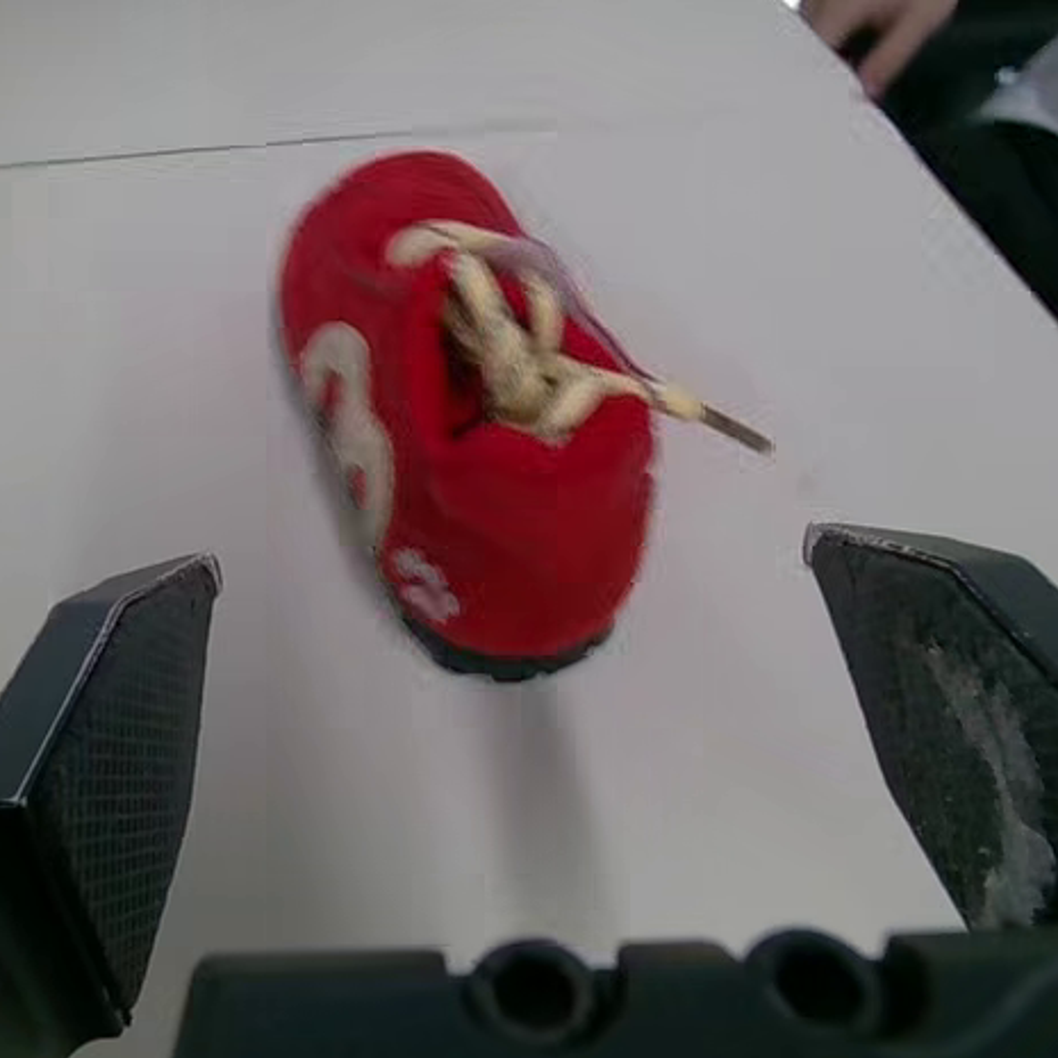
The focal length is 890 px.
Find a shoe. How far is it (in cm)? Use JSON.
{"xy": [485, 415], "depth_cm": 16.7}
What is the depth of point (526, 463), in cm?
15.4
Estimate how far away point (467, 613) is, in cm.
17.9
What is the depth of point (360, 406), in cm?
18.4
